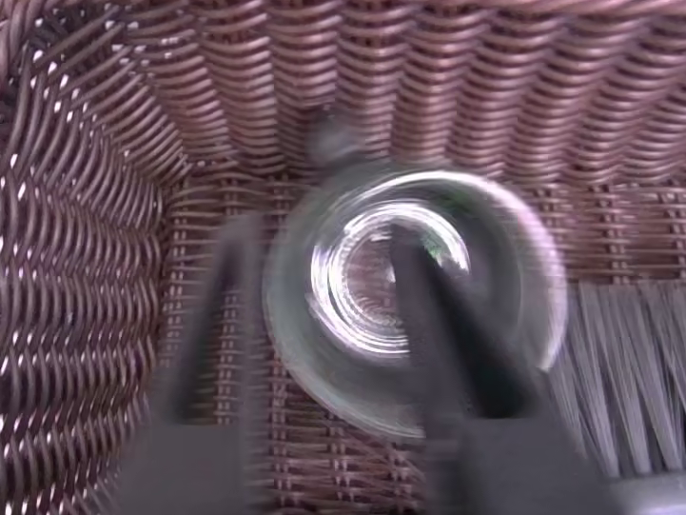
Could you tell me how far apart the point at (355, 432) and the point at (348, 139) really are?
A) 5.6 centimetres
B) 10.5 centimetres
B
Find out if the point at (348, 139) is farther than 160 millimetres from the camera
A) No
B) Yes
B
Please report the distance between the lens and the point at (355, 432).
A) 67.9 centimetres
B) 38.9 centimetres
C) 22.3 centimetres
C
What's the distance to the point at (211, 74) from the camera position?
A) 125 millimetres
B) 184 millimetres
B
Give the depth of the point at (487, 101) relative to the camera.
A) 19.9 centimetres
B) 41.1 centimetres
A
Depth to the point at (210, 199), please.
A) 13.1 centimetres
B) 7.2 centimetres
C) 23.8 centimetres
C
